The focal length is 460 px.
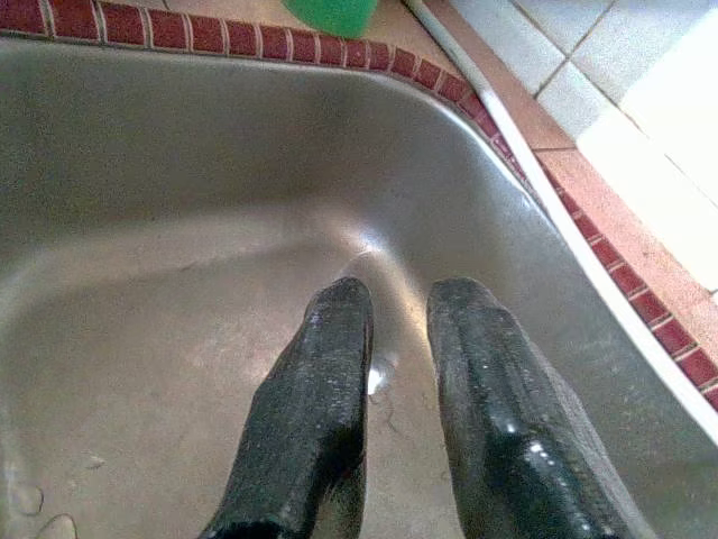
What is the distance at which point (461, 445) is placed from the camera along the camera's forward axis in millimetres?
65

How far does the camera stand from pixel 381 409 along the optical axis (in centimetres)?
32.2

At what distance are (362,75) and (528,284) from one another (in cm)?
17.4

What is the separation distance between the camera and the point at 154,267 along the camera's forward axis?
0.307m

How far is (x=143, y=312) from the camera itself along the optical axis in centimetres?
29.2

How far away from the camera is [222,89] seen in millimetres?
250

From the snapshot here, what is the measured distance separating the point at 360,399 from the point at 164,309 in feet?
0.893

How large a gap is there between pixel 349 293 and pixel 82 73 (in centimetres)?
19.8

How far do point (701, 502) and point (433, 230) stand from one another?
0.725ft

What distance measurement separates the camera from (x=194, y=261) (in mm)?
324

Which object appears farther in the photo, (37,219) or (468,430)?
(37,219)

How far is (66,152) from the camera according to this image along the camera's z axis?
0.230 m

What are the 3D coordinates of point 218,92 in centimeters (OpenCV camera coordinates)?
(-7.9, -9.5, 25.0)

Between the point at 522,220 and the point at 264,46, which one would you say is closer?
the point at 264,46

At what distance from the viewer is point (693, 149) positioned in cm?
28.7

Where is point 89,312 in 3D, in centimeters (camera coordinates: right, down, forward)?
(-16.9, 3.2, 27.7)

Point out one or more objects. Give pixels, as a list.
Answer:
- thin metal spoon (376,374)

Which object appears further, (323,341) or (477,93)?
(477,93)
